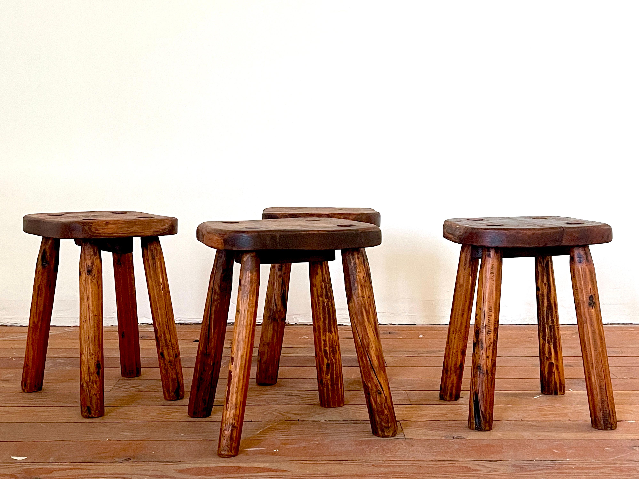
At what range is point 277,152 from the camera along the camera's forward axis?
2.49 meters

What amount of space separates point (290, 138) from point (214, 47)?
454mm

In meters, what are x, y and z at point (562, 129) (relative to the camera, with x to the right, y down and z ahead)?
(0.94, -0.43, 2.47)

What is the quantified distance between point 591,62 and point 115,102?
1845 mm

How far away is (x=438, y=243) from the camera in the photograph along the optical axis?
99.7 inches

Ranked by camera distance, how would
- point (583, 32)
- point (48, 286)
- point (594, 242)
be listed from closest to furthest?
point (594, 242)
point (48, 286)
point (583, 32)

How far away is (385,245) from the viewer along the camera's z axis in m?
2.54

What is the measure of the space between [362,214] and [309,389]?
505 millimetres

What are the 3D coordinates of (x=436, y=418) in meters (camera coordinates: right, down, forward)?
(0.27, 0.42, 1.47)

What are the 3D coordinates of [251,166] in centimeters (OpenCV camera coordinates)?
(-27, -29, 250)

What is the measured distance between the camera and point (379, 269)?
2541mm

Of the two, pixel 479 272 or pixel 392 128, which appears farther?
pixel 392 128

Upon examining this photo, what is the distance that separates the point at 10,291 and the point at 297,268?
1148 mm

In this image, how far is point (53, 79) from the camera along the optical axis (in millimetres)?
2471

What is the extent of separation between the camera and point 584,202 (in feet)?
8.23

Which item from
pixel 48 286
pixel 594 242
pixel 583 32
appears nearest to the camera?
pixel 594 242

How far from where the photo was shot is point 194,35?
8.04ft

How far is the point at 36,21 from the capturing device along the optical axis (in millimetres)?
2459

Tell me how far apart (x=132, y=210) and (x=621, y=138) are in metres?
1.94

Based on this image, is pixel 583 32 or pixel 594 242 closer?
pixel 594 242

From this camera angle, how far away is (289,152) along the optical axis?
8.18 ft

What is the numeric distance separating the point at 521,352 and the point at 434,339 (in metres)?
0.32

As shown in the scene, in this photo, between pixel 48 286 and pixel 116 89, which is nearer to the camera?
pixel 48 286
